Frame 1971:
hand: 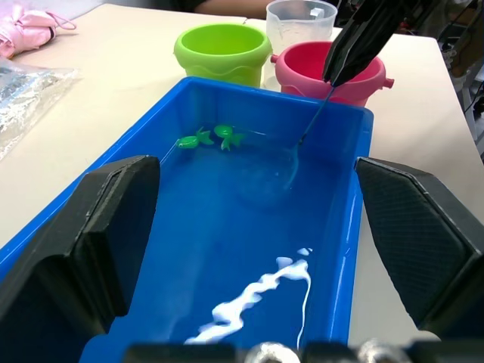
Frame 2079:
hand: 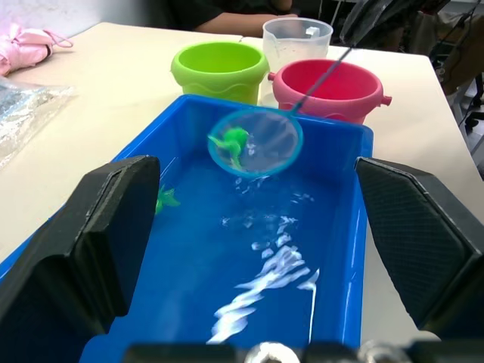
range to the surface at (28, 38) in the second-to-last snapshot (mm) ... 530
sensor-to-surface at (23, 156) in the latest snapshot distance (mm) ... 347
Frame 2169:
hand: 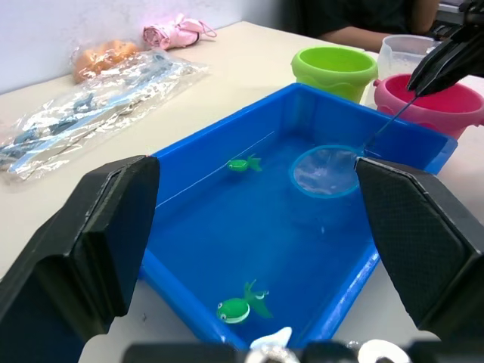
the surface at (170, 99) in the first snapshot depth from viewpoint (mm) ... 281
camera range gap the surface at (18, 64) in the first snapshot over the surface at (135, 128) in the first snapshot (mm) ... 194
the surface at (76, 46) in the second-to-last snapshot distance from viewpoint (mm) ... 653
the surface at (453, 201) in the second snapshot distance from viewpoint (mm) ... 64
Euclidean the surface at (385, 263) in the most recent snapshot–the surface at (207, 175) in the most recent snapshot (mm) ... 237
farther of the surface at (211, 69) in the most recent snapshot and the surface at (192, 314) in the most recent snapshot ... surface at (211, 69) in the most recent snapshot
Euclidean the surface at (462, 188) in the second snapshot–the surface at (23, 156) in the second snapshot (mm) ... 493
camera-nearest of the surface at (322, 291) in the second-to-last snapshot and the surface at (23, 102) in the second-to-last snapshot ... surface at (322, 291) in the second-to-last snapshot
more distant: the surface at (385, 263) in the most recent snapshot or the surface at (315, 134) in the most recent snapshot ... surface at (315, 134) in the most recent snapshot
